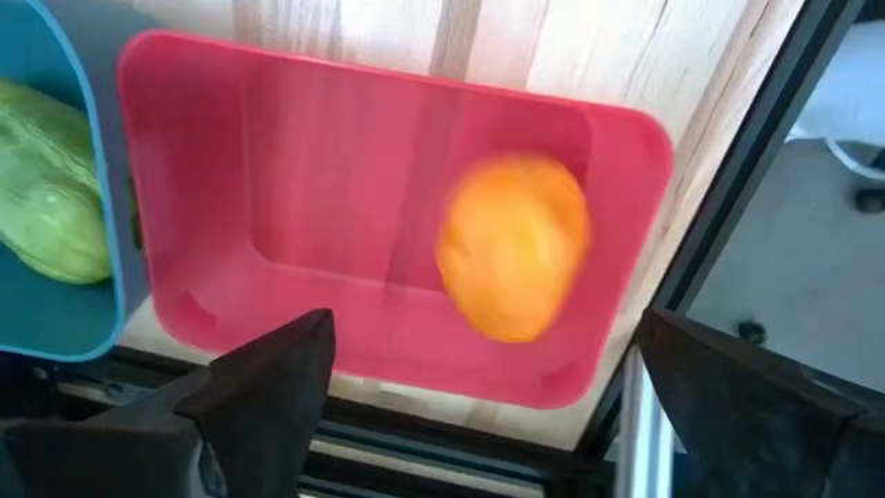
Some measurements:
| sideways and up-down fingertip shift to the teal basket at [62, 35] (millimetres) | 120 left, then 71 up |
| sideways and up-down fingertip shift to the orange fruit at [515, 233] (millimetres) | 15 right, then 6 up |
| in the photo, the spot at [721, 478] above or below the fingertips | below |
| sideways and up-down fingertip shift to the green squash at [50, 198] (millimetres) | 166 left, then 16 up |
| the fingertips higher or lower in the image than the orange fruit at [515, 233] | lower |
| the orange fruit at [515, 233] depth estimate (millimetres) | 166 |
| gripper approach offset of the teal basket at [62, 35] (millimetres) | 43 |
